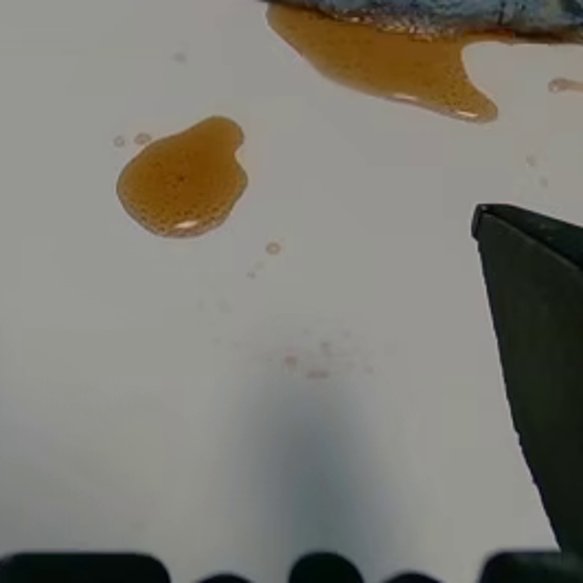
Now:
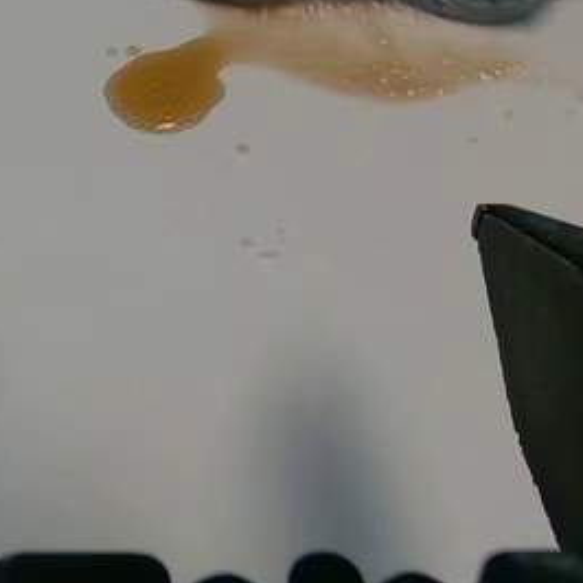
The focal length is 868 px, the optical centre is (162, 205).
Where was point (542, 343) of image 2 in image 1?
on the gripper
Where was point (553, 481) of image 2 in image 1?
on the gripper
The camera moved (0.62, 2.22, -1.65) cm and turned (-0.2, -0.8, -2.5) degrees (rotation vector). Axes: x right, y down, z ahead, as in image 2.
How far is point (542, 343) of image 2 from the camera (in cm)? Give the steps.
Match in image 1: it moves with the camera, so can't triangulate
Depth ≈ 10.2 cm
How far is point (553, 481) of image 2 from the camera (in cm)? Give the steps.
Match in image 1: it moves with the camera, so can't triangulate
Depth ≈ 9.8 cm
